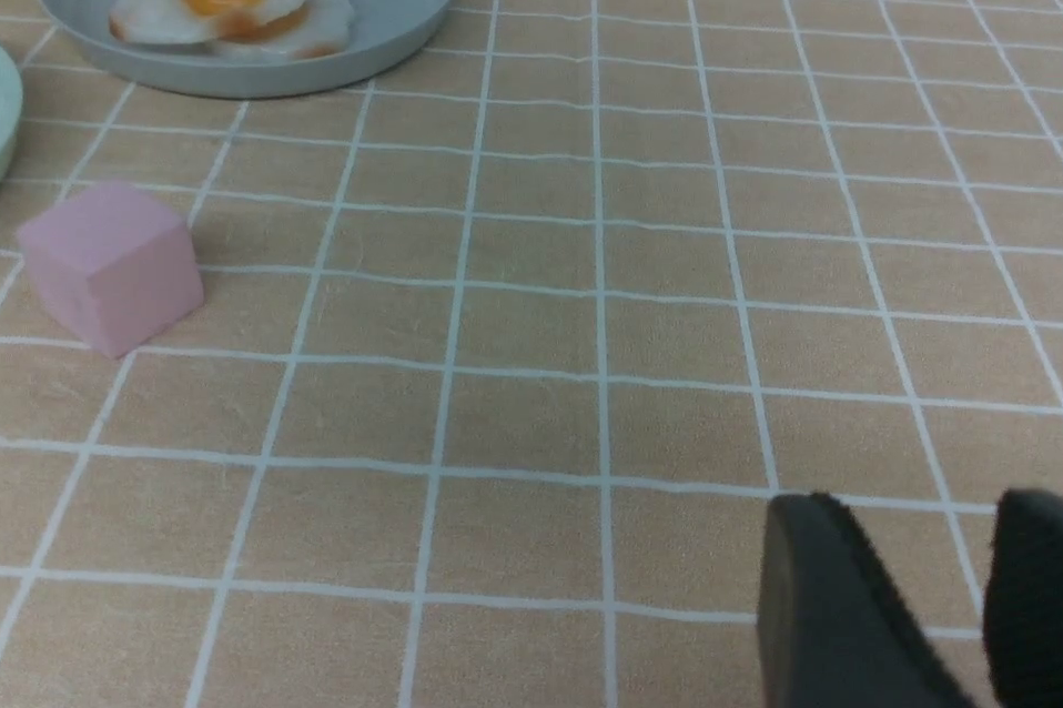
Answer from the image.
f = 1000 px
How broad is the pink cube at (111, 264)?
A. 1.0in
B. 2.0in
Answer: B
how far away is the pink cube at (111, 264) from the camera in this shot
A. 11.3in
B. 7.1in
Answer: A
